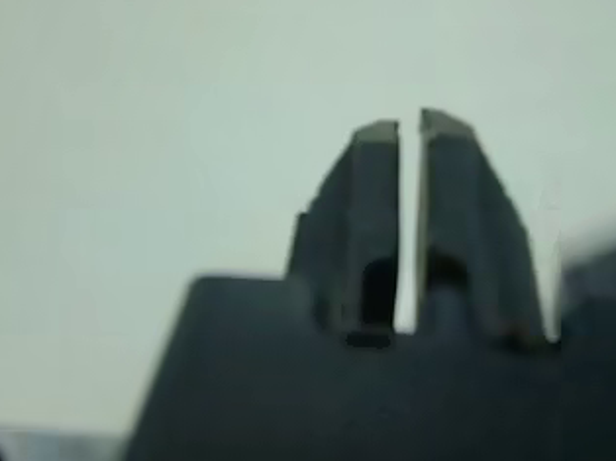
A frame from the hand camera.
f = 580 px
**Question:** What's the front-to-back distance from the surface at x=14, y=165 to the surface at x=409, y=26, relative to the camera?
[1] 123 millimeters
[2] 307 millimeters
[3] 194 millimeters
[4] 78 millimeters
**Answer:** 4

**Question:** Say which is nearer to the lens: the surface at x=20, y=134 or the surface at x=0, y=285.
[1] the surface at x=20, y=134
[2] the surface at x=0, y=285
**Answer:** 2

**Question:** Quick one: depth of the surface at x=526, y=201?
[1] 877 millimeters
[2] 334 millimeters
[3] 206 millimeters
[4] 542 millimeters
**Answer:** 3

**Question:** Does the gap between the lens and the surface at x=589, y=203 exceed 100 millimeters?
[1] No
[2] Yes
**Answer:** 2

